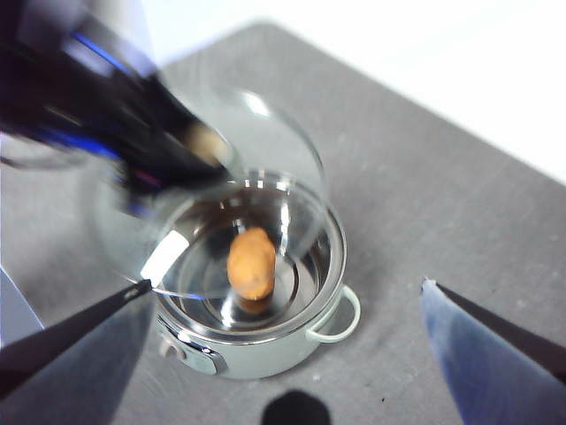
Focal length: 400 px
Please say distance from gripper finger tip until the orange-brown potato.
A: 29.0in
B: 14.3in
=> B: 14.3in
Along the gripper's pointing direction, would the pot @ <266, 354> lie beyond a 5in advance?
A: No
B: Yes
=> B: Yes
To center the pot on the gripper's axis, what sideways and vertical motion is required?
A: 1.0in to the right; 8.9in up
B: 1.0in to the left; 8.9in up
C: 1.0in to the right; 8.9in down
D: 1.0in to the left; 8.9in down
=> D: 1.0in to the left; 8.9in down
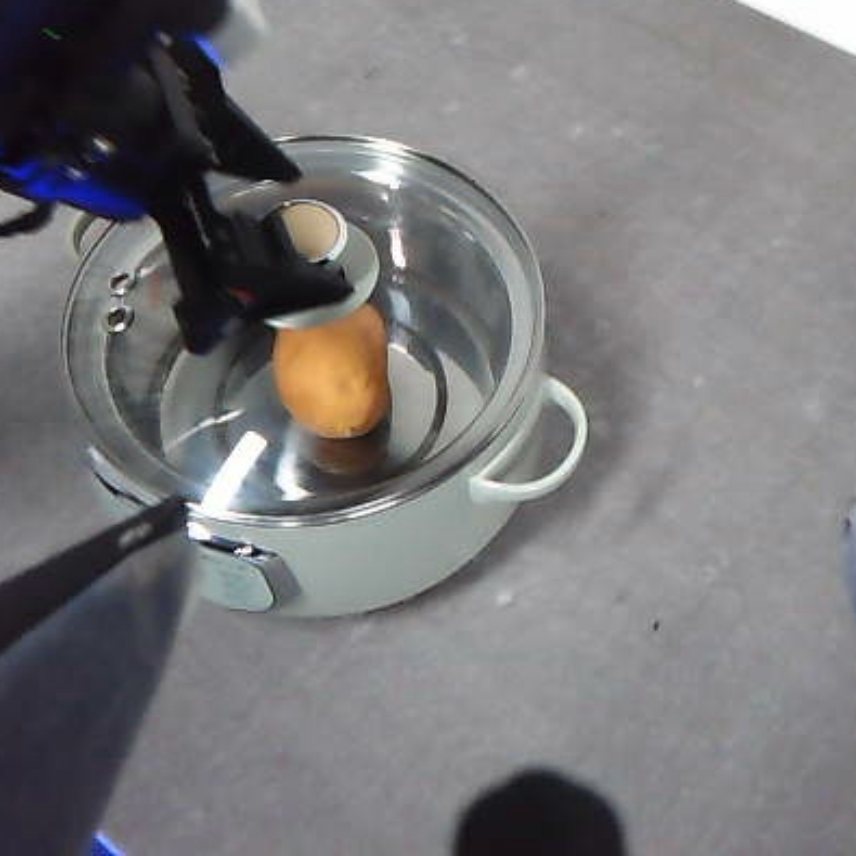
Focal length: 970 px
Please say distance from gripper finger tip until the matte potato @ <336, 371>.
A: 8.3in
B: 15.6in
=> B: 15.6in
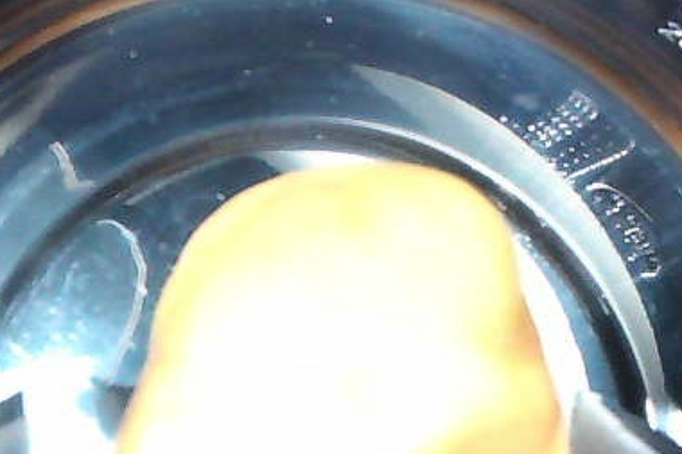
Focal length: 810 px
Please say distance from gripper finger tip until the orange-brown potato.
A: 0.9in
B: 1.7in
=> B: 1.7in
